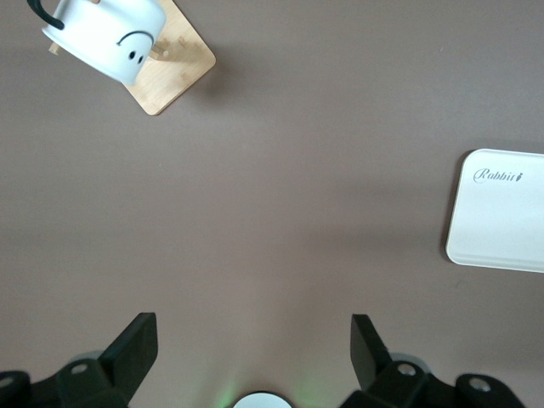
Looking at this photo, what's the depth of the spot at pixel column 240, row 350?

69.6 cm

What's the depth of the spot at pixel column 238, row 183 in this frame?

62.8 cm

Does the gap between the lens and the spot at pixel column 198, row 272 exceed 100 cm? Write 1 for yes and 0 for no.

0

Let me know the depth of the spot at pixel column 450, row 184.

61.3 cm

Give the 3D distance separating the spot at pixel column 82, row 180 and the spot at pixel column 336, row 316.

57.3 cm

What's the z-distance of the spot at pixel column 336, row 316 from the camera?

67.2 cm

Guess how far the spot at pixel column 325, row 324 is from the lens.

67.7 cm

